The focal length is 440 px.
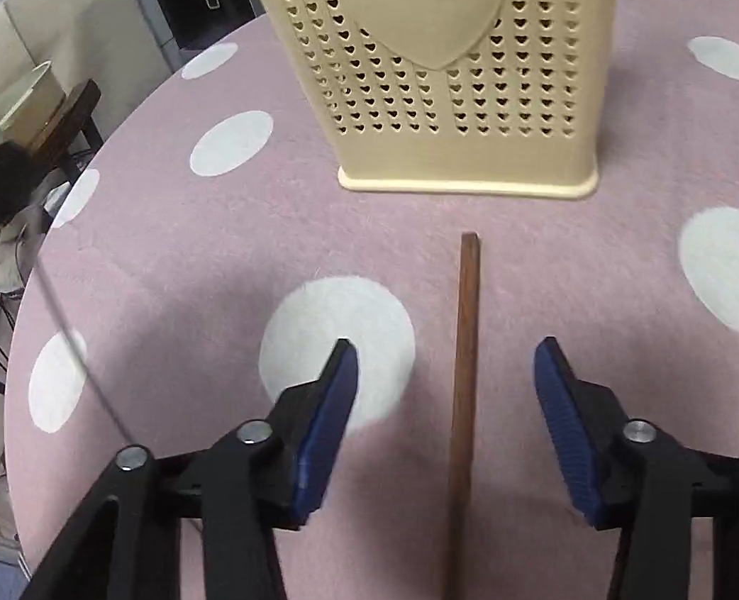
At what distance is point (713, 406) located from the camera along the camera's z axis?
0.387 feet

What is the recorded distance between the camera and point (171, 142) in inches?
12.54

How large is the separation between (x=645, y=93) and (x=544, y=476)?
226mm

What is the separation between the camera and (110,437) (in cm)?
18.9

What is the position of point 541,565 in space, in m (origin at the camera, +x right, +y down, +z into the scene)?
(0.050, 0.089, 0.115)

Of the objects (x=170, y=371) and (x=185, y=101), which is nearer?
(x=170, y=371)

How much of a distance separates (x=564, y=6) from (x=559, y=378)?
114mm

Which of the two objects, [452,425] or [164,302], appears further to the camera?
[164,302]

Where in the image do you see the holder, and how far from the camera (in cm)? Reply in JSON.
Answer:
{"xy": [438, 42], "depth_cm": 13.4}

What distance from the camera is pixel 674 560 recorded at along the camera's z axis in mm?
44

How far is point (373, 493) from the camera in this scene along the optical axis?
0.145 metres

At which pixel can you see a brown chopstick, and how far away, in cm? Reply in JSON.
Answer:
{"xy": [463, 418], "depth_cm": 14.9}

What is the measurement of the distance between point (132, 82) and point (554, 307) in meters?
1.117

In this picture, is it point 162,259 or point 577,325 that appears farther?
point 162,259

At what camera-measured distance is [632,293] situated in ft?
0.494

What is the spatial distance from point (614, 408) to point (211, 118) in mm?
344

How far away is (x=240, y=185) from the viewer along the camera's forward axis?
0.840 ft

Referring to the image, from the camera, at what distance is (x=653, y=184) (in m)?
0.172

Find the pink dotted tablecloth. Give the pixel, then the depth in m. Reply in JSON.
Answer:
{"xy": [587, 276], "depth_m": 0.161}

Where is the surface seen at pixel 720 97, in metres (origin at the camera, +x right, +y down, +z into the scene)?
(0.217, -0.122, 0.185)
